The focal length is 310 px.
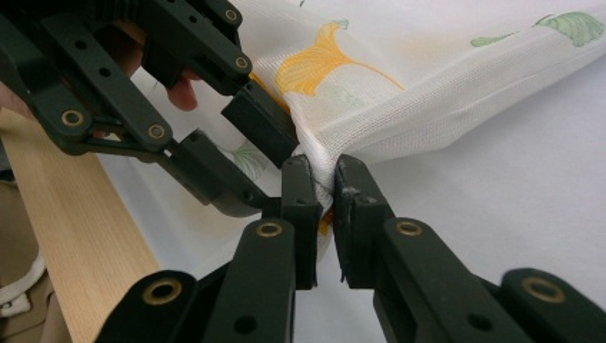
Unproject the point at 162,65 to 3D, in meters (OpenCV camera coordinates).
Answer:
(-0.069, -0.053, 0.153)

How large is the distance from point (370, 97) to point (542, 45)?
8.0 centimetres

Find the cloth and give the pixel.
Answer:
(430,79)

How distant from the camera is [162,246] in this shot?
183 mm

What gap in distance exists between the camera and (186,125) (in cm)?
21.3

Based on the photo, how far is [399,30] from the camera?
20.5cm

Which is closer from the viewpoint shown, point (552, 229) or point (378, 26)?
point (552, 229)

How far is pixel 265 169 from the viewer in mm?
183

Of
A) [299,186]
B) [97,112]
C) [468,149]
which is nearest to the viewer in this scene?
[299,186]

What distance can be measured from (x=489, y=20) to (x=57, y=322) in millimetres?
327

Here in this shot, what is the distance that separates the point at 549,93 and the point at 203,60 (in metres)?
0.179

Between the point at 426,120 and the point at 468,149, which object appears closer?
the point at 426,120

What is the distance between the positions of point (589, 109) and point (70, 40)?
232 millimetres

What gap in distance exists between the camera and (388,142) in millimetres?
116

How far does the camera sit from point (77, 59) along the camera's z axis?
0.104 meters

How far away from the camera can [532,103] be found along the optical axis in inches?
6.47

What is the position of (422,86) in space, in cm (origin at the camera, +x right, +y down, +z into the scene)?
(4.4, -3.1, 11.3)

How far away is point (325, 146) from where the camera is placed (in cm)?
10.1
